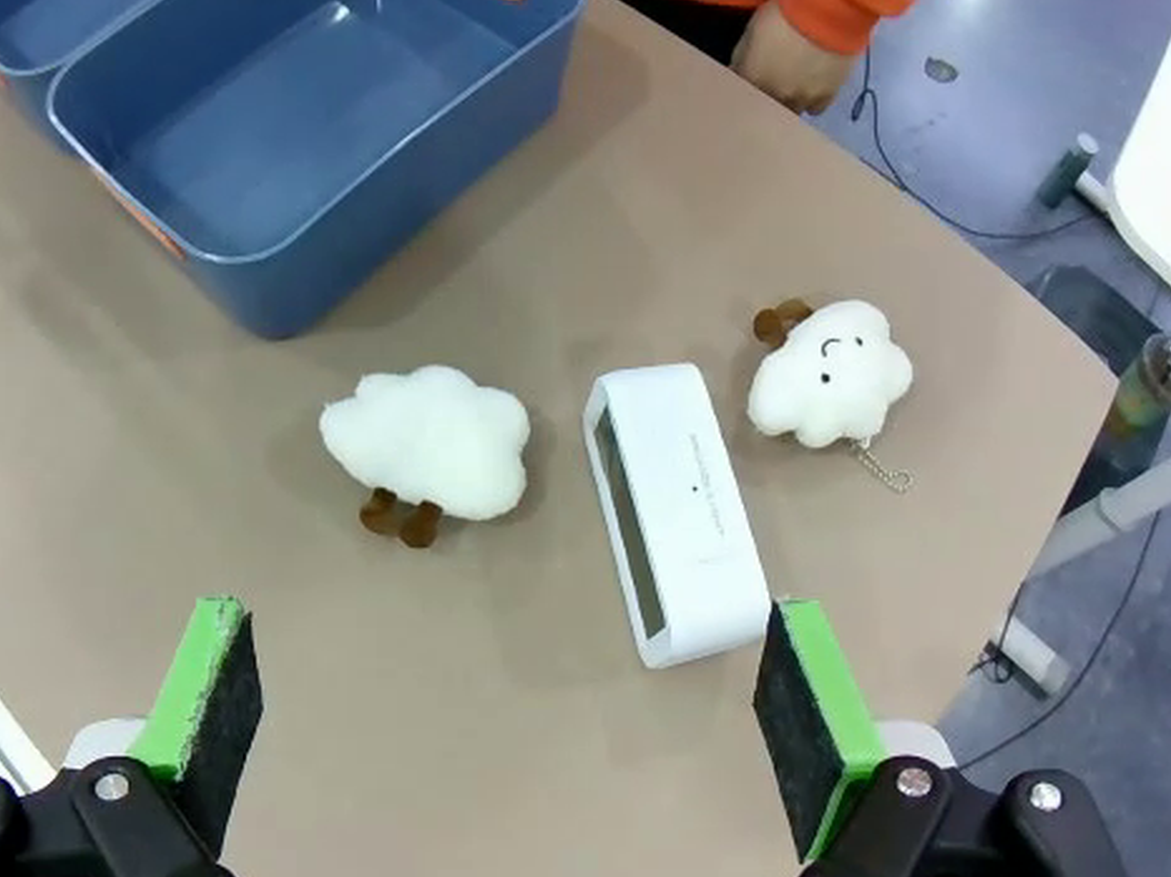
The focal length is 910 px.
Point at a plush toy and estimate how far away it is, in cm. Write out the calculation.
Position in the image: (430, 441)
Edge pixels: (355, 478), (525, 408)
Size in pixels = √((525 - 355)² + (478 - 408)²) = 184 px
Physical size ≈ 9.0 cm
Distance = focal length · physical size / size in pixels = 910 · 9.0 / 184 = 44.5 cm
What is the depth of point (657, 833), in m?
0.394
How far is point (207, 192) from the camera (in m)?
0.535
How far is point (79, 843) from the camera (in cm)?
8.5
